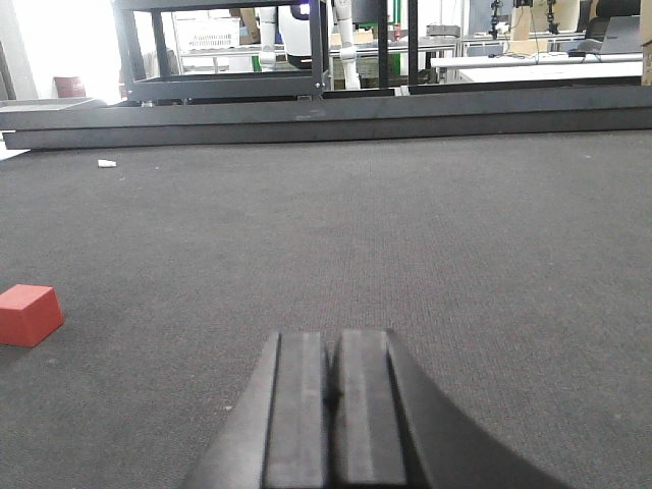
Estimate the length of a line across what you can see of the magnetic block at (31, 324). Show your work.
Real size ≈ 4.9 cm
Edges: (31, 285), (31, 346)
Apparent size = 346 - 285 = 61 px
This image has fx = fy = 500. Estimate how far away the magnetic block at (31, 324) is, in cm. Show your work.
Depth = focal length · real size / apparent size = 500 · 4.9 / 61 = 40.2 cm
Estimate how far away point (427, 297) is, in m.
0.422
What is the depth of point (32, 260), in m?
0.541
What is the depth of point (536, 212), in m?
0.580
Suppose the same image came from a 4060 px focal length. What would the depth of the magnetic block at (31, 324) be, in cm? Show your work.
Depth = focal length · real size / apparent size = 4060 · 4.9 / 61 = 326.1 cm
